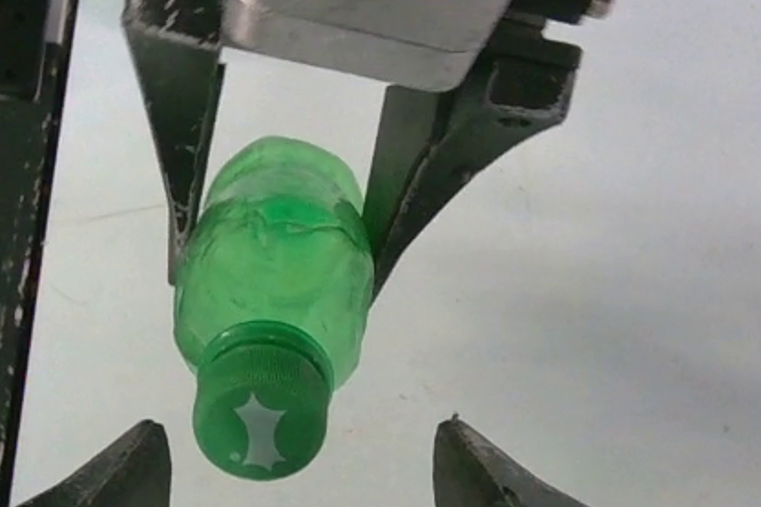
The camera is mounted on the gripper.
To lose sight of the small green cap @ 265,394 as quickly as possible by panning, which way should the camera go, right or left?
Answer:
right
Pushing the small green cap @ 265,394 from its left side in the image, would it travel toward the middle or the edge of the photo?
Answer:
the middle
